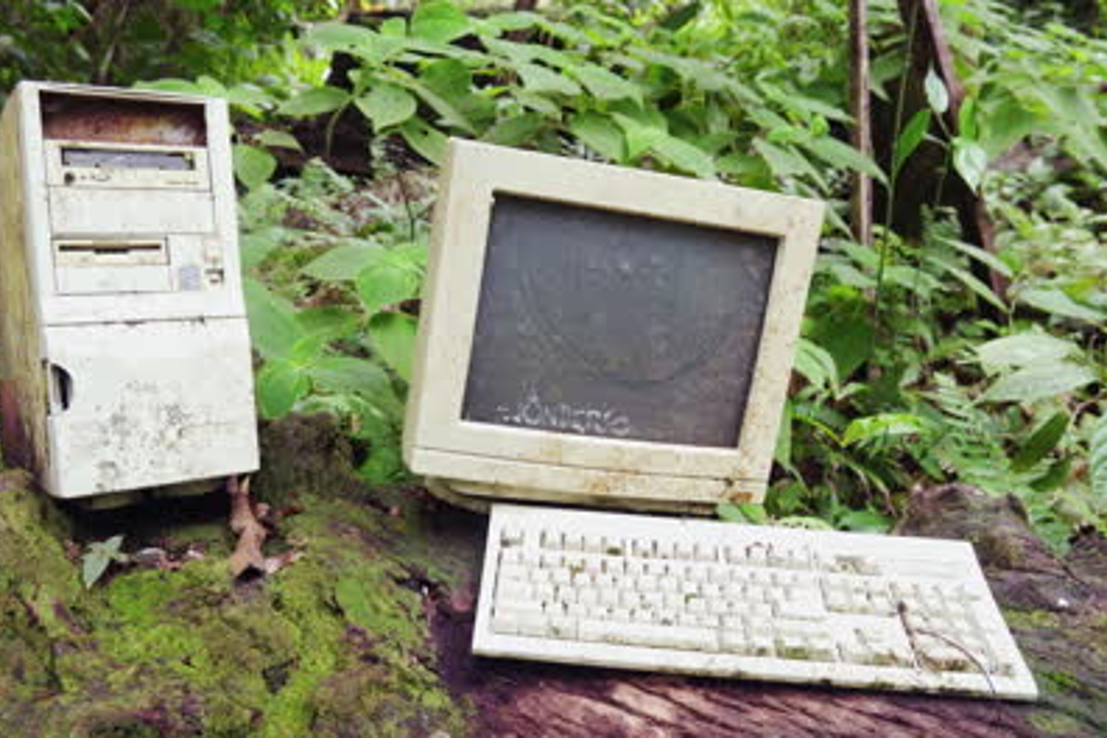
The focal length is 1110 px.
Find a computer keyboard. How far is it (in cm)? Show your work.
Position in the image: (742, 602)
Opposite edges: (485, 574), (1010, 635)
Size in the image = sqrt((1010 - 485)^2 + (635 - 574)^2) = 529 px
Actual size ≈ 45.8 cm
Depth = focal length * actual size / size in the image = 1110 * 45.8 / 529 = 96.1 cm
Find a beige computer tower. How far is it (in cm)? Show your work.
Position in the image: (116, 289)
Opposite edges: (93, 88), (138, 487)
Size in the image = sqrt((138 - 93)^2 + (487 - 88)^2) = 402 px
Actual size ≈ 33.8 cm
Depth = focal length * actual size / size in the image = 1110 * 33.8 / 402 = 93.3 cm
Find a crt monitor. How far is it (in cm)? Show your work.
Position in the image: (605, 334)
Opposite edges: (417, 353), (800, 314)
Size in the image = sqrt((800 - 417)^2 + (353 - 314)^2) = 385 px
Actual size ≈ 37.1 cm
Depth = focal length * actual size / size in the image = 1110 * 37.1 / 385 = 107.0 cm
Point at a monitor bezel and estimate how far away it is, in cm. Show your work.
Position in the image: (591, 454)
Opposite edges: (417, 359), (803, 308)
Size in the image = sqrt((803 - 417)^2 + (359 - 308)^2) = 389 px
Actual size ≈ 36.9 cm
Depth = focal length * actual size / size in the image = 1110 * 36.9 / 389 = 105.3 cm
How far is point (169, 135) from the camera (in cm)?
96.1
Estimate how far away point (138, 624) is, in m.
0.88
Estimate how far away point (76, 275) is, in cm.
91.2
